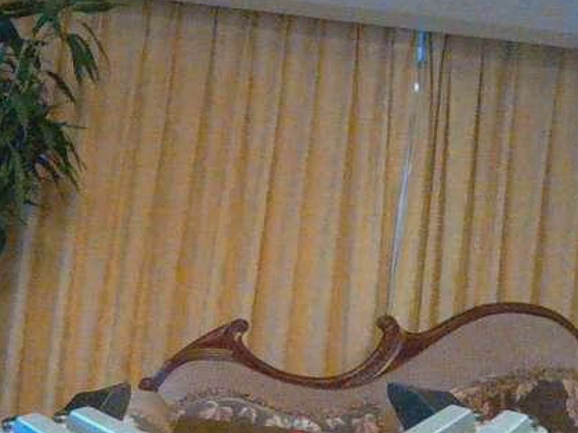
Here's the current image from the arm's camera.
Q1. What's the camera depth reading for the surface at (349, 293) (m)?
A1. ~2.54 metres

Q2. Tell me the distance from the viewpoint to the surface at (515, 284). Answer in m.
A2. ~2.69 metres

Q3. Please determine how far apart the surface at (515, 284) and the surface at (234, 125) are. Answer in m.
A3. ~1.54 metres

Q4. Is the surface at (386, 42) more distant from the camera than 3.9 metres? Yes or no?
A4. no

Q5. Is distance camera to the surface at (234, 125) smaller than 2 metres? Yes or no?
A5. no

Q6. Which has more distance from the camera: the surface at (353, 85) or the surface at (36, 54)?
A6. the surface at (353, 85)

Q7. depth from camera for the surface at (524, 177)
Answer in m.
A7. ~2.75 metres

